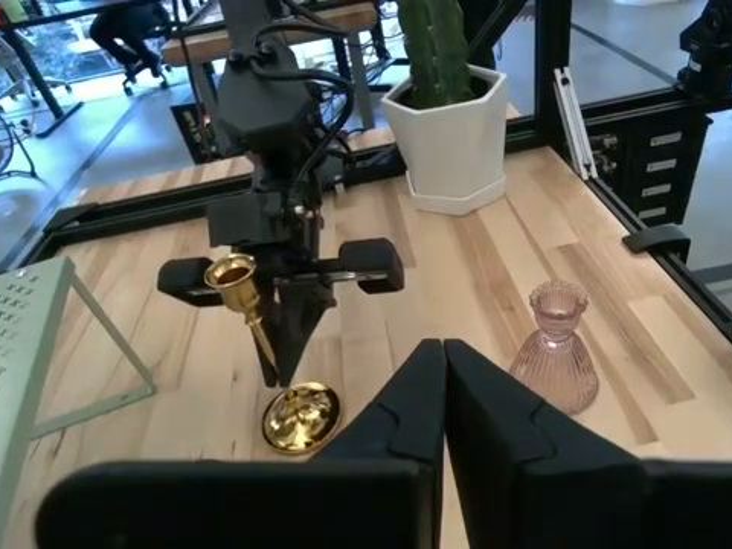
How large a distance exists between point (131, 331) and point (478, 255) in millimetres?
401

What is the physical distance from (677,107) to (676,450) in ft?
1.87

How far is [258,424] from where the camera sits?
433mm

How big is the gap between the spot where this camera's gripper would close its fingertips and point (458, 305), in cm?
39.7

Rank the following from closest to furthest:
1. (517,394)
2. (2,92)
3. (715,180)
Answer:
1. (517,394)
2. (715,180)
3. (2,92)

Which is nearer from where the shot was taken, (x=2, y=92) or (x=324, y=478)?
(x=324, y=478)

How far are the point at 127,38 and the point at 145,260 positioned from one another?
4.05 m

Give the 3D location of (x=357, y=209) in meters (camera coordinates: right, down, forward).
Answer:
(-0.010, -0.089, 0.686)

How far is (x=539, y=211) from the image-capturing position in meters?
0.60

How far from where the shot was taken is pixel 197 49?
1.80 metres

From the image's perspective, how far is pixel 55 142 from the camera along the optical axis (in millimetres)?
3947

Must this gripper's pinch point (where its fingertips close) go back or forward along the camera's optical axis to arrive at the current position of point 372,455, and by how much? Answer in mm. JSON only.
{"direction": "back", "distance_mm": 49}

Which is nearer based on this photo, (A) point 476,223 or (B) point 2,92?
(A) point 476,223

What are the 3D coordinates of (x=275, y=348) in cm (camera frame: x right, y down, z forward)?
(-7.0, 5.8, 39.1)

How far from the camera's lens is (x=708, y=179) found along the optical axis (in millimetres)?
2048

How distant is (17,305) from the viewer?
0.37 metres

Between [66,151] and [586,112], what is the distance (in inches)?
154.69

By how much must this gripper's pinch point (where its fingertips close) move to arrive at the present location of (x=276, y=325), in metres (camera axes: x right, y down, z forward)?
(-0.086, 0.019, 0.279)

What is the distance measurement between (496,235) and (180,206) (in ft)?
1.55

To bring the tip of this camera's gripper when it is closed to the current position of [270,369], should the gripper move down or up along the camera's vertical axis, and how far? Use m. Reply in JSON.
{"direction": "down", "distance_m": 0.055}

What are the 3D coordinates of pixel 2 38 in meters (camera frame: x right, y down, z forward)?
(-2.792, -1.815, 3.986)

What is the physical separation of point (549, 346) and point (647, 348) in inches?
4.30

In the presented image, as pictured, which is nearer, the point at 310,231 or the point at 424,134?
the point at 310,231

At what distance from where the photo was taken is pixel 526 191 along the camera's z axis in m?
0.64

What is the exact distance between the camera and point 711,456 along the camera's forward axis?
0.33 m

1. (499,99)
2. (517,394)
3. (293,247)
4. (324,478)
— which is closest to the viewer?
(324,478)

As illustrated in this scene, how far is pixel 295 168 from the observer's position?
37.8cm
